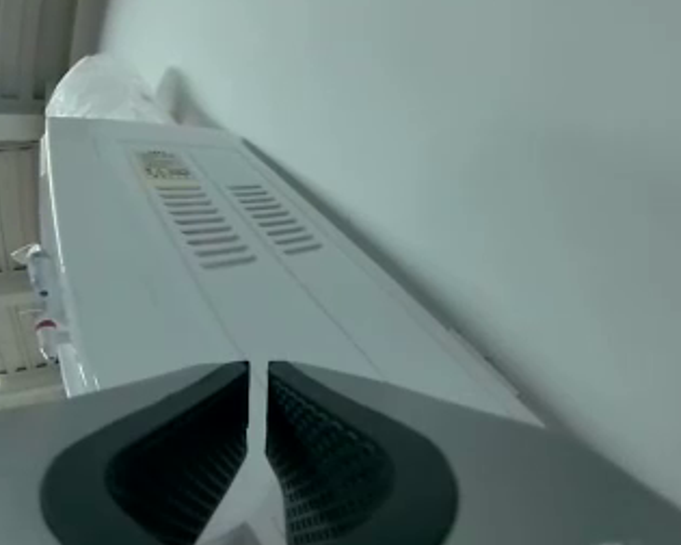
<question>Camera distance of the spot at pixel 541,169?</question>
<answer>246mm</answer>
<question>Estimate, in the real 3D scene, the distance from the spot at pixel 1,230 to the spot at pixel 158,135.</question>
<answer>2838mm</answer>
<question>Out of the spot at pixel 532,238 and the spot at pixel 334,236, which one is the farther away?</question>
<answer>the spot at pixel 334,236</answer>
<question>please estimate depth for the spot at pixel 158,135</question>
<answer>343mm</answer>
